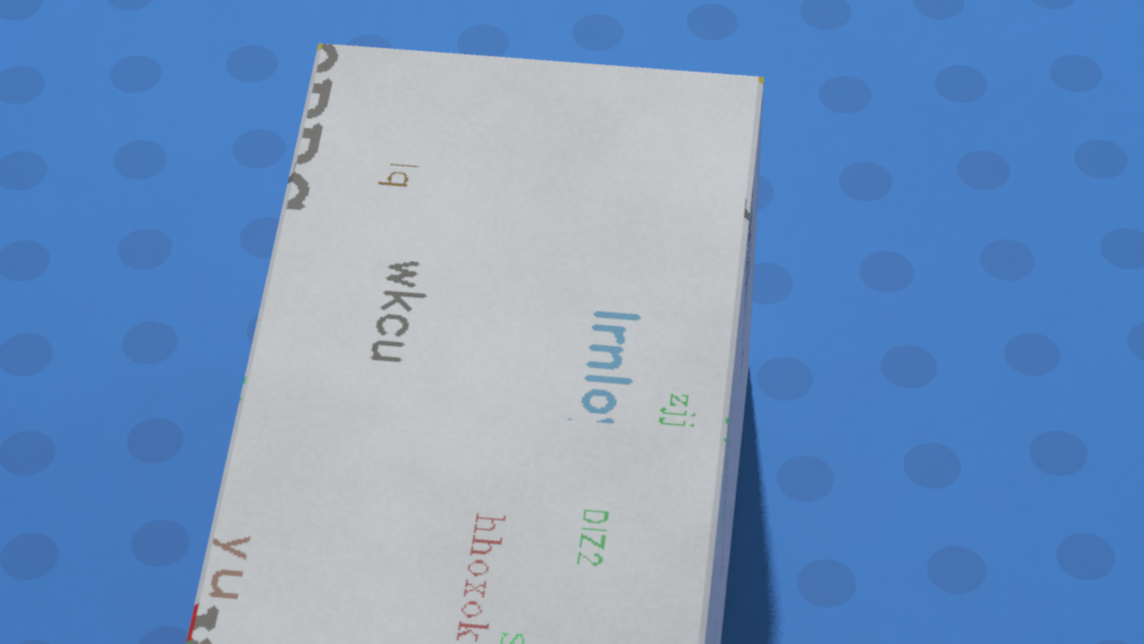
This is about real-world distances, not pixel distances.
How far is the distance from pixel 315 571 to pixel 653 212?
79mm

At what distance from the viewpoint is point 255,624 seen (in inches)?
18.00

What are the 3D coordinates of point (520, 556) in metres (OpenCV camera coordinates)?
(-0.007, 0.032, 0.464)

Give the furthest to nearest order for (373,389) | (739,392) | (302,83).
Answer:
(302,83) > (739,392) > (373,389)

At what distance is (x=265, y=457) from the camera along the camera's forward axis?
1.559ft

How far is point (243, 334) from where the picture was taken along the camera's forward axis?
580 millimetres

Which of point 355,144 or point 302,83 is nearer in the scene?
point 355,144

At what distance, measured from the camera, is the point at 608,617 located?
1.501ft

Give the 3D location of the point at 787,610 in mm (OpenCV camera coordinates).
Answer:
(34, 46, 543)

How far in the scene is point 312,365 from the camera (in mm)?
486

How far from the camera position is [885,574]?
1.796 feet

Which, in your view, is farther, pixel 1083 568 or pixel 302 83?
pixel 302 83

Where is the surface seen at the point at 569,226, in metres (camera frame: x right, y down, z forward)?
(0.000, -0.014, 0.502)

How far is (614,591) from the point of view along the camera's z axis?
0.460 meters

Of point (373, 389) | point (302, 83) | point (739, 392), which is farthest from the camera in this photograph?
point (302, 83)

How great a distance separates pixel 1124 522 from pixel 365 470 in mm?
143

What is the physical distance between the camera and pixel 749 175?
0.508m

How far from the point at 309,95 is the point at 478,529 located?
8.6cm

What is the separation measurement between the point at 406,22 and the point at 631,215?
0.445 feet

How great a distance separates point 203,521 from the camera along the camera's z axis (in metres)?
0.555

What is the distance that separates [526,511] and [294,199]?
0.220 feet

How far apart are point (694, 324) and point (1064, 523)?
9.5 cm

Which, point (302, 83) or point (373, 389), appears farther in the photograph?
point (302, 83)
